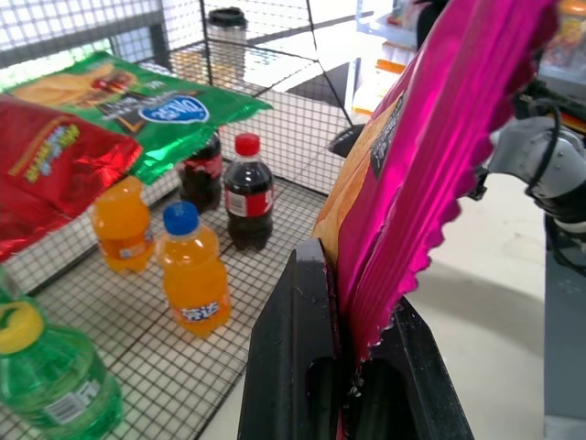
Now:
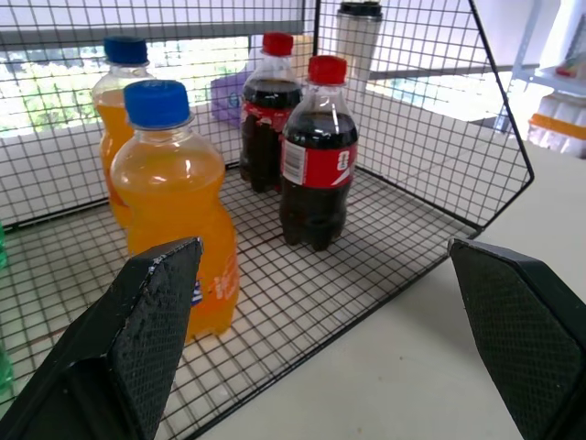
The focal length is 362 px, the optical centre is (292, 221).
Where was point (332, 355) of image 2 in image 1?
hidden
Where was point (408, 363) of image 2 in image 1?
hidden
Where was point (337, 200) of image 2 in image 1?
[267, 218]
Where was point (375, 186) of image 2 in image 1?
[280, 187]
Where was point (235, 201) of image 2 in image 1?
hidden
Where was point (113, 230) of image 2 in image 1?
[110, 276]
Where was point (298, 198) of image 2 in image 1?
[242, 223]
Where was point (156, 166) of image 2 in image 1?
[185, 251]
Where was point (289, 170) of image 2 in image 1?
[234, 208]
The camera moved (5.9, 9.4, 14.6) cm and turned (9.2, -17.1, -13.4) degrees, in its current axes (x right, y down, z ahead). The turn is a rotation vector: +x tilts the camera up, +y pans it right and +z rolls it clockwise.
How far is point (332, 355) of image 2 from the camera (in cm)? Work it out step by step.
Match in image 1: hidden, so can't triangulate
Depth ~ 23.1 cm
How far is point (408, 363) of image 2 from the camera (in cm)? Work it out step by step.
Match in image 1: hidden, so can't triangulate
Depth ~ 22.9 cm
